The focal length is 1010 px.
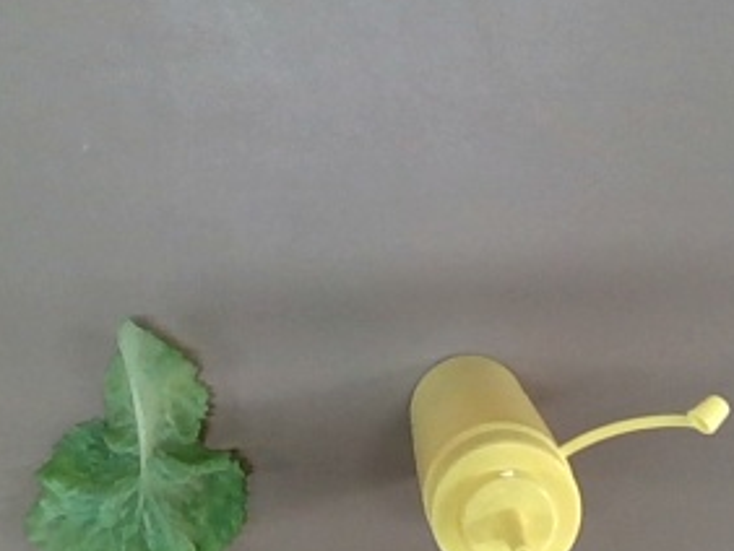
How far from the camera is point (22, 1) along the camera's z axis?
539 mm

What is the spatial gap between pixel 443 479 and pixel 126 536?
0.773 ft

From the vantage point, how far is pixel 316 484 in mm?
577

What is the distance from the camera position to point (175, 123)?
54.8 cm

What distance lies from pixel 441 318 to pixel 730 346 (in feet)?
0.535

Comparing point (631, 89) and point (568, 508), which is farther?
point (631, 89)

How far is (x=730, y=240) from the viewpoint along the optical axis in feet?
1.824

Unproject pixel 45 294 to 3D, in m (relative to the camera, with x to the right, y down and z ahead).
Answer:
(-0.180, 0.011, 0.561)

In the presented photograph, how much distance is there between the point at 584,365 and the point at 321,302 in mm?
151

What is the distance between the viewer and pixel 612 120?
1.795 ft

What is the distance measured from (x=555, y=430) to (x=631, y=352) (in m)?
0.061

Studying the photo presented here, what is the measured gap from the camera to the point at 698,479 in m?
0.575

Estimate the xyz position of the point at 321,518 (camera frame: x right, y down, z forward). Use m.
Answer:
(-0.026, 0.140, 0.579)

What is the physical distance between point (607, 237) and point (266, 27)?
0.218 m

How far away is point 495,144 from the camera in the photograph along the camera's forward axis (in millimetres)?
549

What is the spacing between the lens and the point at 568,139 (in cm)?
54.8

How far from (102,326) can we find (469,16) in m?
0.264

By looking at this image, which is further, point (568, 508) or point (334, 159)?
point (334, 159)

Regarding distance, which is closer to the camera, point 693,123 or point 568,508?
point 568,508

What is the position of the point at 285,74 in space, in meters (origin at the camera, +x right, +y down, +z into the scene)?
(-0.044, -0.109, 0.544)

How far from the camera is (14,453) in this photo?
57.5cm
